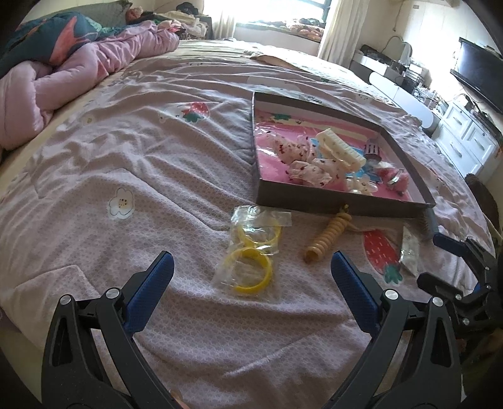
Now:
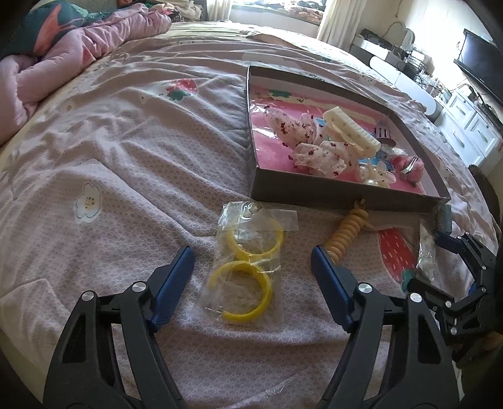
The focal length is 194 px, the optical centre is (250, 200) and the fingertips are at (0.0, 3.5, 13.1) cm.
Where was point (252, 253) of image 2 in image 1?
[257, 241]
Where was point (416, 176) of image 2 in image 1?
[402, 185]
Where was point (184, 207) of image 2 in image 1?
[204, 209]
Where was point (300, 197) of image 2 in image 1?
[294, 202]
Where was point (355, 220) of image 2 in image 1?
[340, 221]
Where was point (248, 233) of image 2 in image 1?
[254, 228]
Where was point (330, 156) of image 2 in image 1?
[318, 171]
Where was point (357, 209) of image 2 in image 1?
[342, 213]
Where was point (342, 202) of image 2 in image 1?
[329, 207]
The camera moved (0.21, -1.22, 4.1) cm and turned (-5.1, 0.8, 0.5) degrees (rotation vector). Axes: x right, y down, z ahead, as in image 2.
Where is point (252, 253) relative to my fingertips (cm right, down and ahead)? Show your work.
Match in image 1: (257, 241)
Lens distortion: small
Without the rotation = (257, 241) rotated by (5.1, -0.8, -0.5) degrees = (254, 223)
Shift in y = 223 - 253 = -30 px
Pixels from centre = 223 - 200 = 23 px
Depth = (focal length · move down - pixels from centre · move ahead) / shift = (194 · (-1.22) - 23 · 4.1) / (-30) = (-236.68 - 94.3) / (-30) = -330.98 / (-30) = 11.0 cm
Right of the camera = (x - centre x) · depth / focal length = (252 - 250) · 11.0 / 194 = 0.1 cm
Down from the camera = (y - centre y) · depth / focal length = (253 - 200) · 11.0 / 194 = 3.0 cm
From the fingertips = (right, down, depth) - fingertips = (0.1, 3.0, 11.0) - (0.0, 3.5, 13.1) = (0.1, -0.5, -2.1) cm
Between the fingers? yes
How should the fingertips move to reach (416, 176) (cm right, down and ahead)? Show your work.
Match in image 1: (402, 185)
Lens distortion: too large to triangulate
Depth by eye ≈ 20.1 cm
Right of the camera ≈ 23.8 cm
Down from the camera ≈ -3.6 cm
From the fingertips = (right, down, depth) - fingertips = (23.8, -3.6, 20.1) - (0.0, 3.5, 13.1) = (23.8, -7.1, 7.0) cm
Between the fingers? no
